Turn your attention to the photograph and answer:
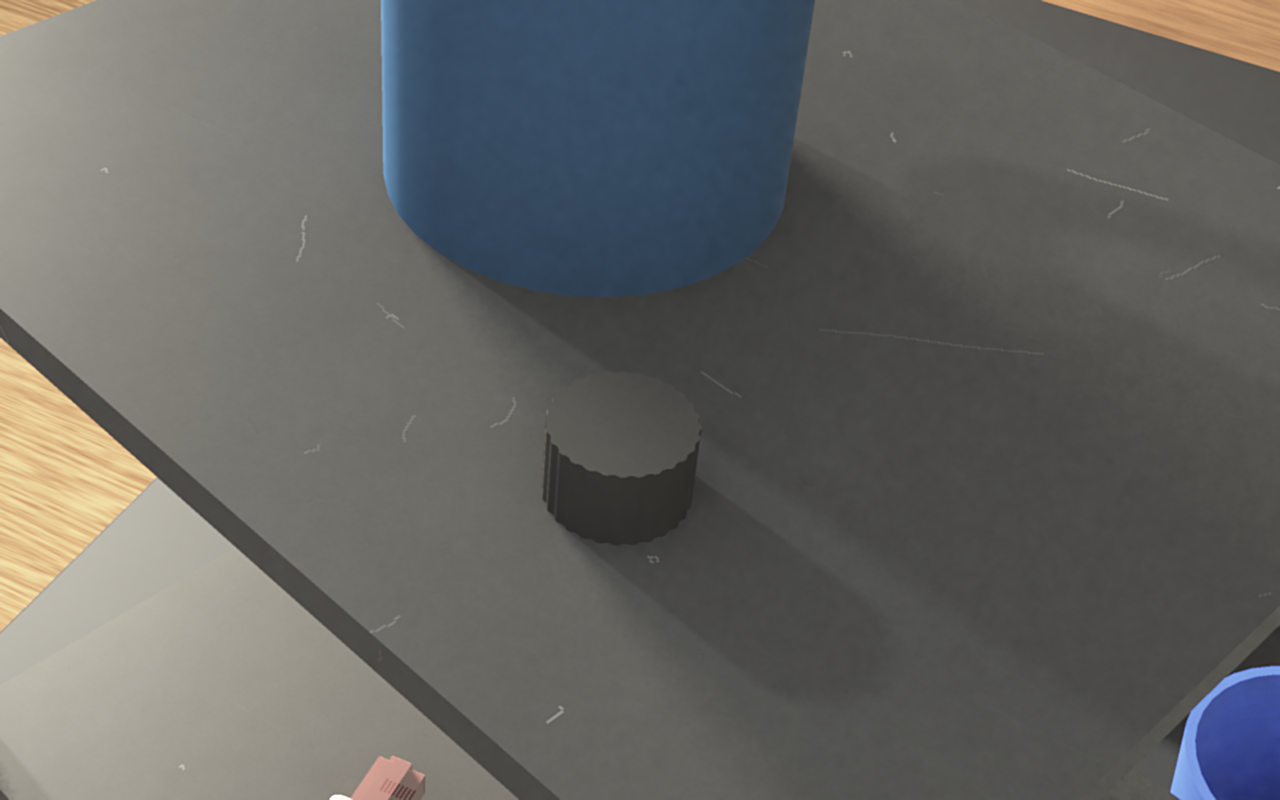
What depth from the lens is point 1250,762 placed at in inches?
23.69

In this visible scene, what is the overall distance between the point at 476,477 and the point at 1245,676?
362 millimetres

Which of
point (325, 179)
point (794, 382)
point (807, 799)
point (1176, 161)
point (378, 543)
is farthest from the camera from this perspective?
point (1176, 161)

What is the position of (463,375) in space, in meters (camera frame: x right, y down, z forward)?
(-0.027, -0.004, 0.303)

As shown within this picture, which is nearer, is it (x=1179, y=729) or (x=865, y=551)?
(x=865, y=551)

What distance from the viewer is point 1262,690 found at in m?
0.58

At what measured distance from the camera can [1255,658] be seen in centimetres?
72.9

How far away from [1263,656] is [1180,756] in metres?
0.18

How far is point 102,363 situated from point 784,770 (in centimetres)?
12.3

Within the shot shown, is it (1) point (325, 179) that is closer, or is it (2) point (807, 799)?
(2) point (807, 799)

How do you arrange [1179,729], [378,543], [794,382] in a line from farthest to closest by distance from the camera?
[1179,729]
[794,382]
[378,543]

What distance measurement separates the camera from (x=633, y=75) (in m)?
0.29

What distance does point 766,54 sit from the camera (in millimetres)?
302

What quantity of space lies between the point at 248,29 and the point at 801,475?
0.495 ft

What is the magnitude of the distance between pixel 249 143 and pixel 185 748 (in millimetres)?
167

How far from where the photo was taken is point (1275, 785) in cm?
60.6

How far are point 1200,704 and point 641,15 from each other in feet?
1.17

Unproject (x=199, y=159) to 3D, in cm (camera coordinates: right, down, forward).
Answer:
(-7.6, -4.2, 34.0)

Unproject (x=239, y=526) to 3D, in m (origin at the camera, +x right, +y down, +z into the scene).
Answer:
(-0.057, 0.018, 0.278)

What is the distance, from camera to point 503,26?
28.9 cm

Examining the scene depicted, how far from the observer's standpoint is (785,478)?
291 mm

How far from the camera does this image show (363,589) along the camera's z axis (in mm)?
269

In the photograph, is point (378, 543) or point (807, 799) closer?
point (807, 799)
